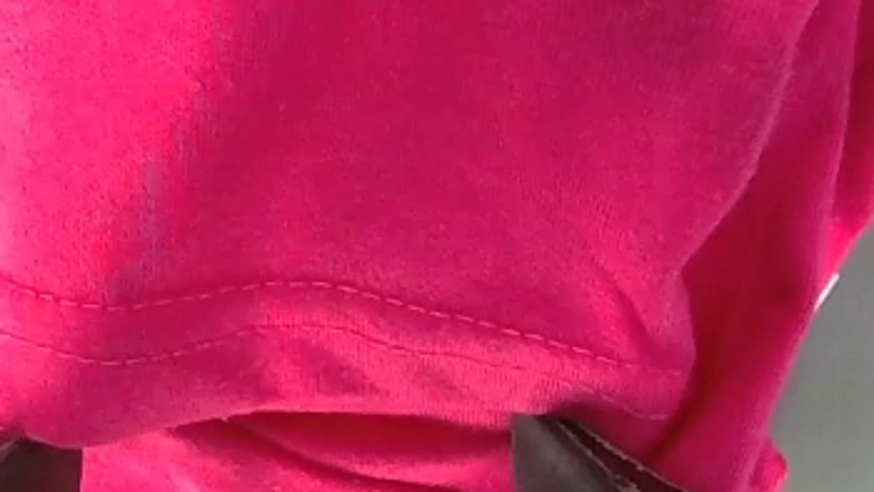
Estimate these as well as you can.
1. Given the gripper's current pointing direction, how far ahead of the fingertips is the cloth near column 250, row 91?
It's 0.005 m.
